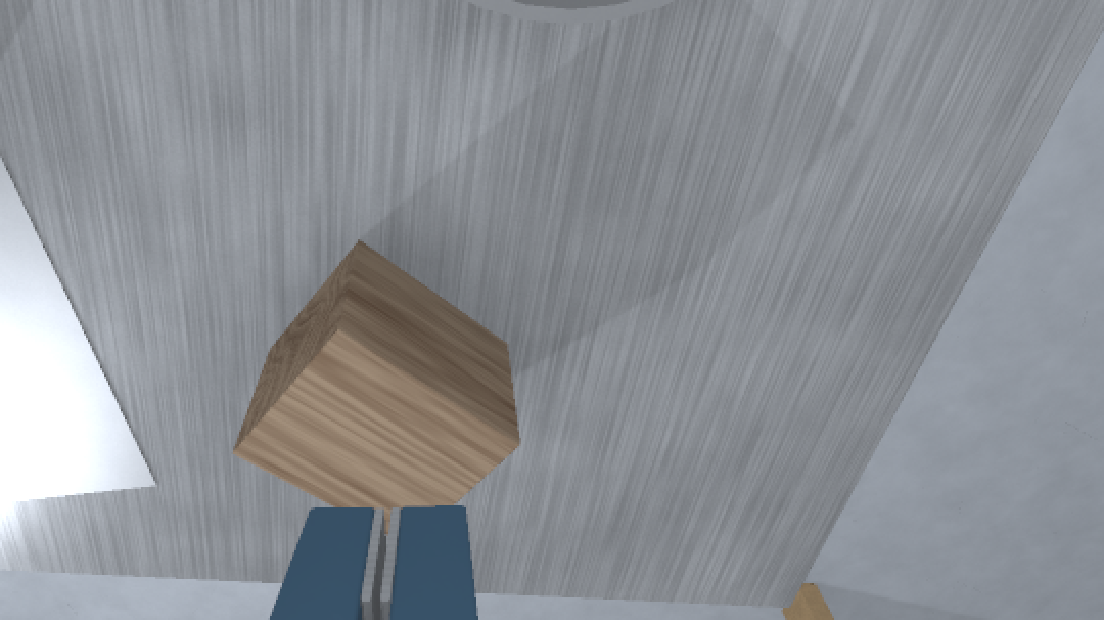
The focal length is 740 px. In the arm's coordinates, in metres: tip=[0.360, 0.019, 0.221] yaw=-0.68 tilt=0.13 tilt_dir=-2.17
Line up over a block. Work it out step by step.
Block: pixel (381, 393)
Spot straight below the gripper: (420, 201)
Offset right in the picture: about -0.010 m
Offset up in the picture: about -0.032 m
Picture right, in the arm's axes = (cos(yaw), sin(yaw)) = (cos(-0.68), sin(-0.68)) = (0.778, -0.629)
Picture up, in the arm's axes = (-sin(yaw), cos(yaw)) = (0.629, 0.778)
Move = offset right * picture right + offset up * picture up = -0.010 * (0.778, -0.629) + (-0.032) * (0.629, 0.778) = (-0.028, -0.019) m
New position = tip + move = (0.360, 0.019) + (-0.028, -0.019) = (0.332, 0.000) m
Length of the move = sqrt((-0.028)^2 + (-0.019)^2) = 0.034 m
Already lined up (within 0.02 m)? 0.034 >= 0.02, so no
